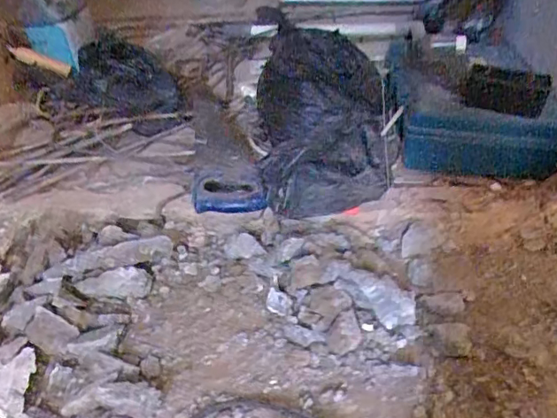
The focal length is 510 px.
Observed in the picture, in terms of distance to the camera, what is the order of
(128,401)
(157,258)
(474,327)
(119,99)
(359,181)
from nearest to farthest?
(128,401) → (474,327) → (157,258) → (359,181) → (119,99)

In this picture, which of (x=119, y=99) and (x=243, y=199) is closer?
(x=243, y=199)

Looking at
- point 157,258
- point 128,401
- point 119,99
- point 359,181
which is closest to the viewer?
point 128,401

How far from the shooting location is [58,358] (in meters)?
0.689

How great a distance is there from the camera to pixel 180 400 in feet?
2.101

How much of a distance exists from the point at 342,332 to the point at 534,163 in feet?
1.970

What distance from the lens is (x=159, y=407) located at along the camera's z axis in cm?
62.9

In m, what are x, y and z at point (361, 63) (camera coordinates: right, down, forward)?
(0.154, -0.269, 0.942)

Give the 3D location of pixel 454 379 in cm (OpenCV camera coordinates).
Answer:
(22.5, 21.7, 65.2)

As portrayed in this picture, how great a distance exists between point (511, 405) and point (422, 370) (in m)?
0.110

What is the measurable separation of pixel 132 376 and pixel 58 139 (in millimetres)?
640

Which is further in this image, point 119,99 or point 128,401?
point 119,99

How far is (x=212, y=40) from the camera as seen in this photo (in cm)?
157.5

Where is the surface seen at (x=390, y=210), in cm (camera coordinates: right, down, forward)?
(19.6, 0.2, 88.8)

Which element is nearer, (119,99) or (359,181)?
(359,181)

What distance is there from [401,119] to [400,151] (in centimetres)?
7.4

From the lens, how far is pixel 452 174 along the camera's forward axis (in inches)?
39.15

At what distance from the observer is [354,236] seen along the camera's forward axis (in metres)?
0.860

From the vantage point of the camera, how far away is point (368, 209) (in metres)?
0.881

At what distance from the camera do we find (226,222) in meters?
0.885

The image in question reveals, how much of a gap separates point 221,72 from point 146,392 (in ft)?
3.597

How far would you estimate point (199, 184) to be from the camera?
3.023 feet

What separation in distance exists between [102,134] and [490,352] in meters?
0.815
